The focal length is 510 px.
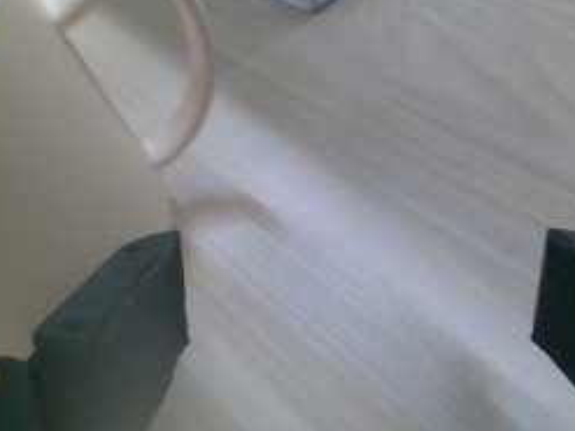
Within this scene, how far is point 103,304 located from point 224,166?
0.354 feet

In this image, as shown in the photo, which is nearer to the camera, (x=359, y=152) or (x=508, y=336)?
(x=508, y=336)

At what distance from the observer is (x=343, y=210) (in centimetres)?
16.2

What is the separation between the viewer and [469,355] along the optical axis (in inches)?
5.29

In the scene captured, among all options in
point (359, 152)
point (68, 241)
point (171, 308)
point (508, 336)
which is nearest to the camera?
point (171, 308)

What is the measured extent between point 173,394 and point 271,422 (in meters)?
0.03

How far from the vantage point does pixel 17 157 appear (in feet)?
0.31

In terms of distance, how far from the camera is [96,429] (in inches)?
2.67

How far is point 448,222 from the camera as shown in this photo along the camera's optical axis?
0.507 ft

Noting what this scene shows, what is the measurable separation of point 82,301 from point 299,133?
118mm

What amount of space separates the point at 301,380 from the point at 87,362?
0.272 ft

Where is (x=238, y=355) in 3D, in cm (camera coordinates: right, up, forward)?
(-1.4, -4.0, 14.4)

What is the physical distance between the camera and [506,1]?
196 mm

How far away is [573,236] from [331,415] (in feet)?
0.25

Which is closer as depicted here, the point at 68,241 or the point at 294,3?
the point at 68,241

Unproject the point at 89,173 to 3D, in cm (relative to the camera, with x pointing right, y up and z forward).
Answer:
(-4.3, 0.9, 11.4)

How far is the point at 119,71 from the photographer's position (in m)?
0.21

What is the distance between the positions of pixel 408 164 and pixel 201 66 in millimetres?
73

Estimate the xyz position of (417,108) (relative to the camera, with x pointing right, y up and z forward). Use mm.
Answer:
(46, 38, 177)

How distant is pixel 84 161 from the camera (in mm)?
112

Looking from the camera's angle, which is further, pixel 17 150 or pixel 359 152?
pixel 359 152

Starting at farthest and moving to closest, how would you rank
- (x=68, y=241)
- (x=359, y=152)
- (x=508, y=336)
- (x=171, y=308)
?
(x=359, y=152) > (x=508, y=336) > (x=68, y=241) > (x=171, y=308)

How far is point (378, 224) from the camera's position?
0.16 metres
